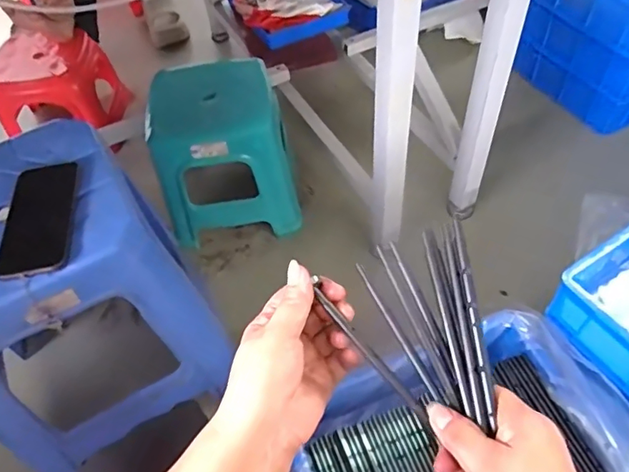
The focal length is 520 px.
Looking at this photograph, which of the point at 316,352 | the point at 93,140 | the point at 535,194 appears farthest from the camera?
the point at 535,194

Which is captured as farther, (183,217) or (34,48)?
(34,48)

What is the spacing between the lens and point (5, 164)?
26.80 inches

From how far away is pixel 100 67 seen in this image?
131.5 cm

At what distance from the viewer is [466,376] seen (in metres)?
0.36

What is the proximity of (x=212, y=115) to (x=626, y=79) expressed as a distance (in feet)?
3.06

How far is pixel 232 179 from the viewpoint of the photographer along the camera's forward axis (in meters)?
1.20

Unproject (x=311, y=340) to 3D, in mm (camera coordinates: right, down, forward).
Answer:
(-2, 82, 404)

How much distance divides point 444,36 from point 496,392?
4.426 feet

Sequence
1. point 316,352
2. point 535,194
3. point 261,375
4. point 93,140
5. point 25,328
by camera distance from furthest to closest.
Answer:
point 535,194 > point 93,140 > point 25,328 > point 316,352 > point 261,375

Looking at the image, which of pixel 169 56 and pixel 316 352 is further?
pixel 169 56

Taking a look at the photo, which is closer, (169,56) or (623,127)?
(623,127)

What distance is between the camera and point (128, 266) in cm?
59.9

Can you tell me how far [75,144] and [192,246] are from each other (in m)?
0.43

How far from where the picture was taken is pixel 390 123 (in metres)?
0.77

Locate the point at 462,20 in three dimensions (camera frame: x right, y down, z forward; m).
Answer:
(0.414, -0.602, 1.440)

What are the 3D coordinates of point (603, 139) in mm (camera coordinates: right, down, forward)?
(711, -238, 1268)

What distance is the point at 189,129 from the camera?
37.14 inches

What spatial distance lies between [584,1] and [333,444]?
1.12m

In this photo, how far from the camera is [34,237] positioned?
59.8 cm

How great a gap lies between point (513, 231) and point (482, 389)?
0.91 metres

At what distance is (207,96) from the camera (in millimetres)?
979

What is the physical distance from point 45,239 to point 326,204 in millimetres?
725
